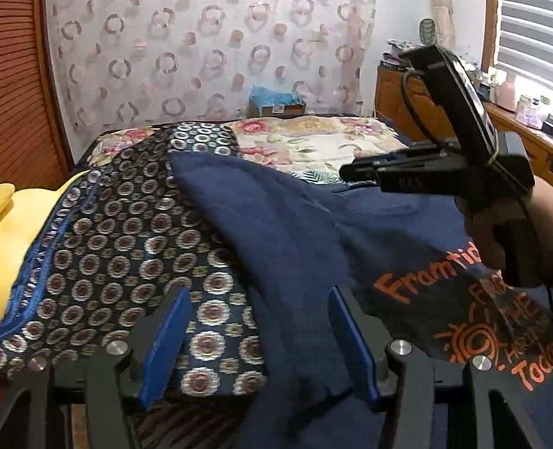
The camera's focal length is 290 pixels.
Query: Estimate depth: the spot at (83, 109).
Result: 62.1 inches
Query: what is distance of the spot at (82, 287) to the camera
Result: 6.1 inches
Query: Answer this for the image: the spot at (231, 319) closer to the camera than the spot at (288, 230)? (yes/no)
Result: yes
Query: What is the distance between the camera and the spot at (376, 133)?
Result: 52.2 inches
